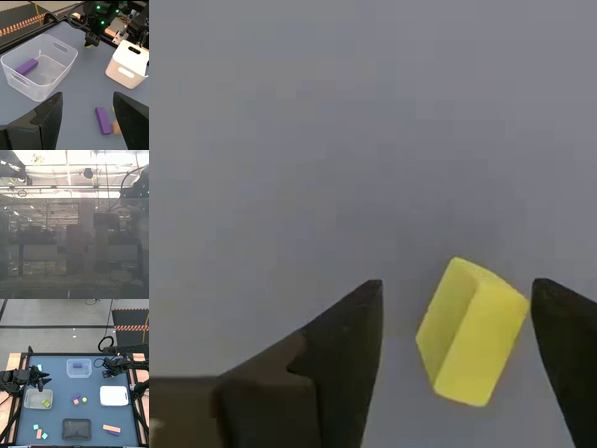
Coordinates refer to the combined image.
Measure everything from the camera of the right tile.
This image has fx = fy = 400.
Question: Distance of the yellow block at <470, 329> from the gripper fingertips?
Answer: 0.6 inches

